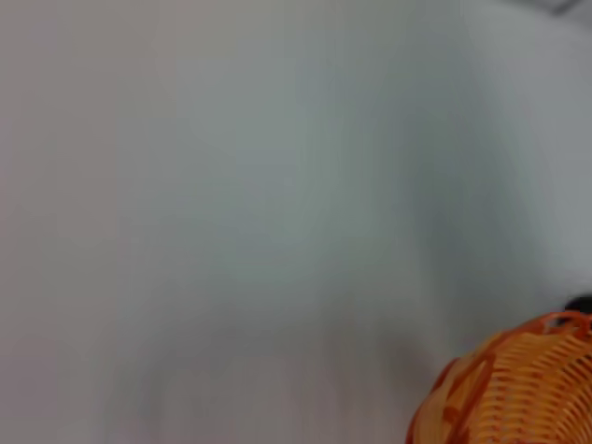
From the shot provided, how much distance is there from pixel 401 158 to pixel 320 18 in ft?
0.327

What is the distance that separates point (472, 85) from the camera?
0.410 metres

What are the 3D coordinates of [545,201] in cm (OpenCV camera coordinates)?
(18.1, -1.5, 42.0)

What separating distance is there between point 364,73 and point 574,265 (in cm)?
20.9

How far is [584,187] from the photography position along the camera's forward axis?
1.469 feet

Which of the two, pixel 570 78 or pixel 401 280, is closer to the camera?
pixel 401 280

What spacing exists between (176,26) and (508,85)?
0.254m

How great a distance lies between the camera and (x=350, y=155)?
1.112 ft

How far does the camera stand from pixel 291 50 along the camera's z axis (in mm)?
338

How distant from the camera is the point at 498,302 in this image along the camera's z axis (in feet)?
1.211

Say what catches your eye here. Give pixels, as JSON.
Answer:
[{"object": "basket", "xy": [520, 392]}]

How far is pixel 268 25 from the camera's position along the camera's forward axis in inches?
13.15

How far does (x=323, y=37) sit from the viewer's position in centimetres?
35.3

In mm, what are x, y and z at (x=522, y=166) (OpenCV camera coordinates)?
(163, -40, 415)

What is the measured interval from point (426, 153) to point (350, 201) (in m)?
0.073

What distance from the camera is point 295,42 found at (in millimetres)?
341
